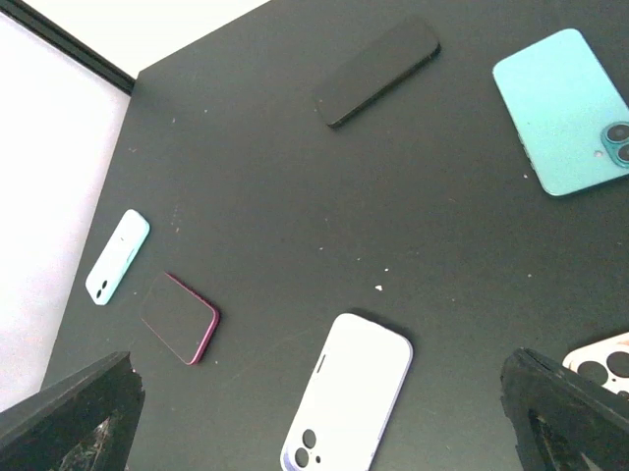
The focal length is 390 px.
If I poke the left side of the pink phone located at (x=184, y=321), as seen in the image, does it move closer to the teal phone located at (x=568, y=112)?
a: no
b: yes

b

If the items were numbered upward starting from the bottom of the picture, which of the black phone located at (x=407, y=46) or the pink phone located at (x=184, y=321) gets the larger number?
a: the black phone
b: the pink phone

a

Suppose a calibration error shifted a marker from the teal phone located at (x=568, y=112) to the pink phone located at (x=184, y=321). In which direction is the shift, left or right?
a: right
b: left

b

Is the claim 'the teal phone located at (x=568, y=112) is nearer the camera than the pink phone located at (x=184, y=321)' false?
a: yes
b: no

b

